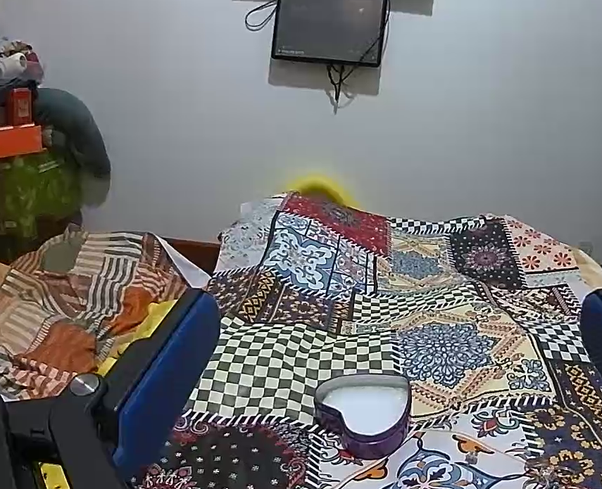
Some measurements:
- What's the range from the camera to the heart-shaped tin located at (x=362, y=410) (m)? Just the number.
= 0.412
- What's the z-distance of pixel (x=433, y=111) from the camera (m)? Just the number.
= 1.505
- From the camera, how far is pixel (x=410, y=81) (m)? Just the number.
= 1.472
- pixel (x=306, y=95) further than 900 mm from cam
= Yes
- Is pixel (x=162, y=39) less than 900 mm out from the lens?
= No
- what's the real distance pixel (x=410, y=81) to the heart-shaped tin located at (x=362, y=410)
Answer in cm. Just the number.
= 135.0
